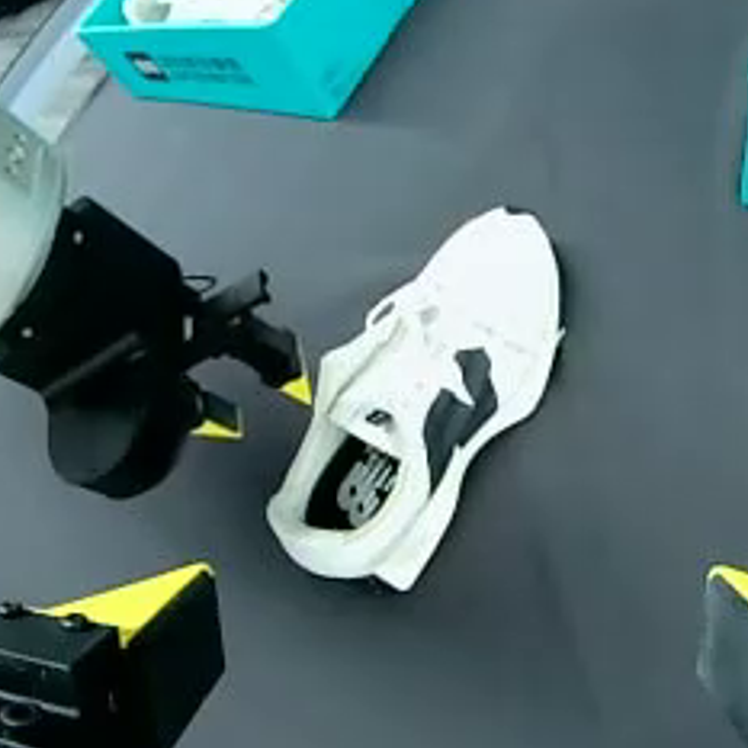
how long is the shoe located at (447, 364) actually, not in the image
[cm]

28.2 cm

